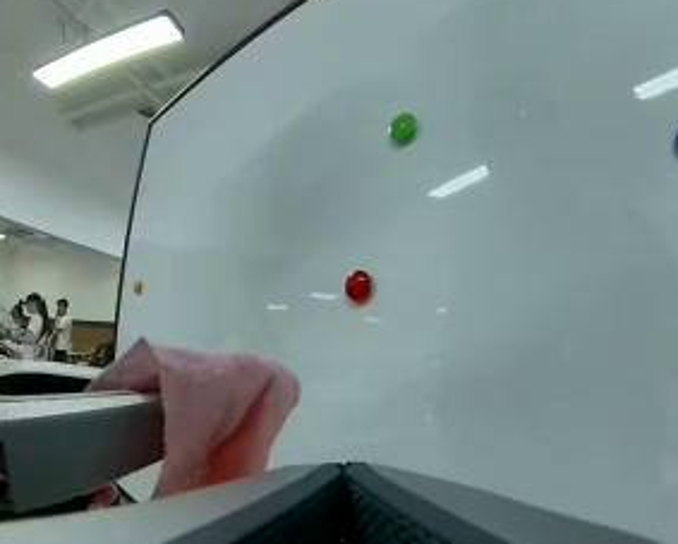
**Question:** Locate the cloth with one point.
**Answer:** (204, 410)

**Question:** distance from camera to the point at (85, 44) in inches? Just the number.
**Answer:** 67.2

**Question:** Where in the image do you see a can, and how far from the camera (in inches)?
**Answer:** no can in this image

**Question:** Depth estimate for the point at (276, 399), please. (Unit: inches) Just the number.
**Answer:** 6.0

